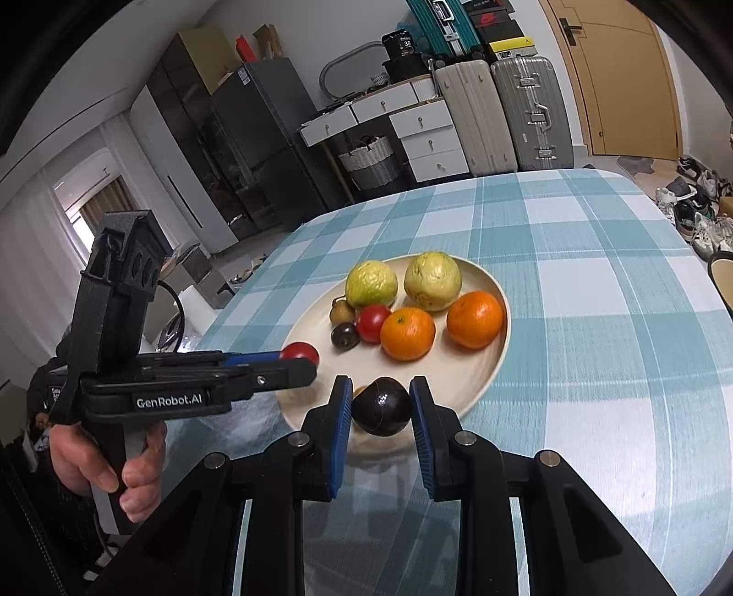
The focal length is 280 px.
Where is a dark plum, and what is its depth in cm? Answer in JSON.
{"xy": [380, 406], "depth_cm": 11.5}
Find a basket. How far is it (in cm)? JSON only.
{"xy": [371, 163], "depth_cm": 158.7}
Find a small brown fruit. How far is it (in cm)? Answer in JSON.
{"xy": [341, 312], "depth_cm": 26.1}
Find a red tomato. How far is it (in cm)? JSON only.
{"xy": [374, 322], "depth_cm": 22.7}
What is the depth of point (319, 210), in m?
2.00
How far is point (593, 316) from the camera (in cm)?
17.2
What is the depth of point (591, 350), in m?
0.16
